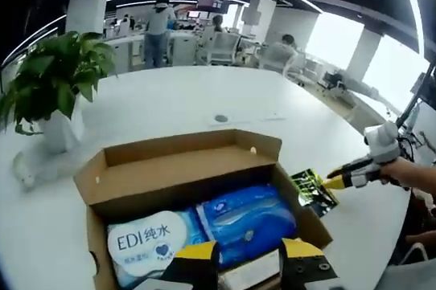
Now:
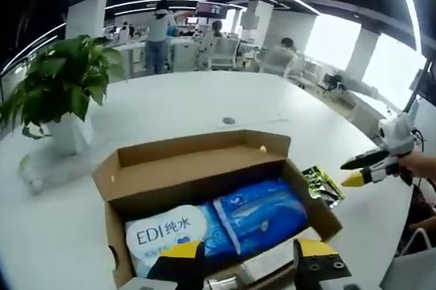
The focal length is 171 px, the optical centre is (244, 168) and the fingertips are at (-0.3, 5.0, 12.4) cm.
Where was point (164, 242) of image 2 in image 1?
[143, 249]
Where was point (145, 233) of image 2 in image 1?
[125, 238]
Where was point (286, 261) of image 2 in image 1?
[271, 273]
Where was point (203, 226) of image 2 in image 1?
[183, 234]
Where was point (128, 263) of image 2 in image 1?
[109, 269]
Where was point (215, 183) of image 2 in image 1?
[198, 188]
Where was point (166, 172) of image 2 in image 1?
[151, 174]
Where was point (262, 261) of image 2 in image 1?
[245, 273]
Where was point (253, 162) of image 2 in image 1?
[242, 166]
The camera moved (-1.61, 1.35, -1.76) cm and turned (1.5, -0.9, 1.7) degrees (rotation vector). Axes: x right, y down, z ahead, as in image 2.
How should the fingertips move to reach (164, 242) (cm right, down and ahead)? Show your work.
Match in image 1: (143, 249)
Lens distortion: too large to triangulate
Depth by eye ≈ 17.4 cm
Right of the camera ≈ -9.6 cm
Down from the camera ≈ 8.9 cm
Offset = (right, down, depth) - fingertips = (-9.6, 8.9, 17.4) - (-0.3, 5.0, 12.4) = (-9.3, 3.9, 5.0) cm
If I closed now, would that point be between the fingertips? no
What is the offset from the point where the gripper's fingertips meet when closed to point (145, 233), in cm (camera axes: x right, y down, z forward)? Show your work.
Match in image 1: (125, 238)
Lens distortion: too large to triangulate
Depth by eye ≈ 17.7 cm
Right of the camera ≈ -12.5 cm
Down from the camera ≈ 8.2 cm
Offset = (right, down, depth) - fingertips = (-12.5, 8.2, 17.7) - (-0.3, 5.0, 12.4) = (-12.2, 3.2, 5.3) cm
If I closed now, would that point be between the fingertips? no
